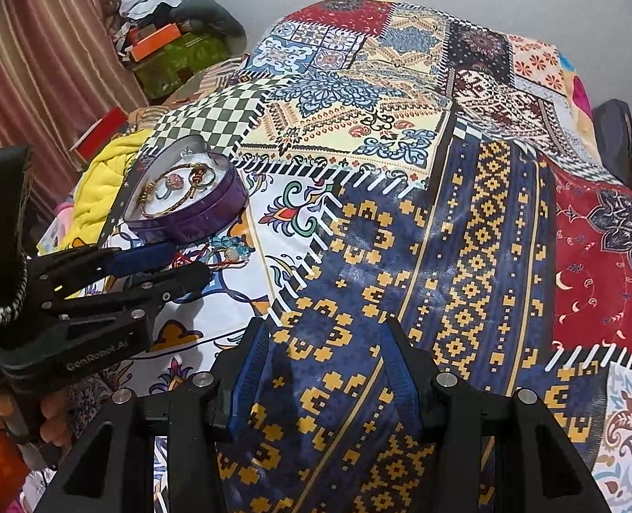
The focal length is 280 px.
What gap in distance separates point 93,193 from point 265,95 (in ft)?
1.319

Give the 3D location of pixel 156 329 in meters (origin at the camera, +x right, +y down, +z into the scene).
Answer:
(-0.105, 0.048, 0.160)

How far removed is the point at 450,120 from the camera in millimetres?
201

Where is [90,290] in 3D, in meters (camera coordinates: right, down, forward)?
(-0.199, 0.030, 0.190)

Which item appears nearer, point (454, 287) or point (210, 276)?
point (454, 287)

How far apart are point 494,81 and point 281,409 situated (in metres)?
0.558

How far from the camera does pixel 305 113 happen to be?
0.733 ft

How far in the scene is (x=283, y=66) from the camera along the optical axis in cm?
44.4

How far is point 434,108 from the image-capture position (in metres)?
0.215

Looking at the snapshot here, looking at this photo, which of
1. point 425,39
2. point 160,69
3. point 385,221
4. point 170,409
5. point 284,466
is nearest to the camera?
point 170,409

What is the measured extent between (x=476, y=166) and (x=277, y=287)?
0.501 ft

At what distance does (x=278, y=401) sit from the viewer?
0.387 ft

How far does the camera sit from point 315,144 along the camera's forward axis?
0.200 meters

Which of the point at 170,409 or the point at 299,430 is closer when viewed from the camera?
the point at 170,409

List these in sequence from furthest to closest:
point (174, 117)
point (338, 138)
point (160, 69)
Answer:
point (160, 69)
point (174, 117)
point (338, 138)

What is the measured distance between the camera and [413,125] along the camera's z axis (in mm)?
201

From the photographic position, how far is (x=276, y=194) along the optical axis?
21.1cm

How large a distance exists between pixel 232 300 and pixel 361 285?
79mm

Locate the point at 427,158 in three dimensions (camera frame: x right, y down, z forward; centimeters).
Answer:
(7.2, -6.4, 16.7)

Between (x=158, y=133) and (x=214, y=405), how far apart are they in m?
0.428

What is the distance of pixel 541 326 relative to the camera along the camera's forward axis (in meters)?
0.109

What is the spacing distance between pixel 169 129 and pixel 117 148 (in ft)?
0.898

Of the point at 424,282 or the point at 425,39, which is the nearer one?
the point at 424,282
